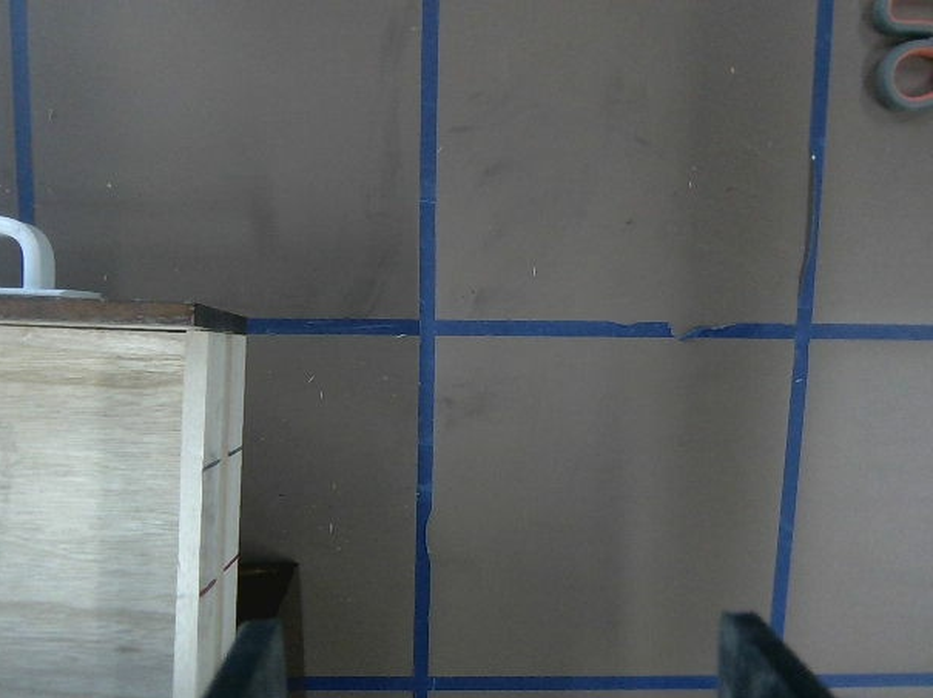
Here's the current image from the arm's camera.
To switch this shot from landscape to portrait, suppose you rotate it a quarter turn to the left, counterclockwise. Would the scissors at (896, 99) then sit below or above the white handle at (36, 250)?
=> above
In the camera image, with column numbers increasing rightward, does the scissors at (896, 99) have a larger or smaller column number than the gripper?
=> larger
If the screen darkens row by row starting at the top, which of the white handle at (36, 250) or the scissors at (896, 99) goes dark first?
=> the scissors
If a perception system reported the white handle at (36, 250)'s side relative to the gripper in the camera view without error, which side would it report, right or left?
=> left
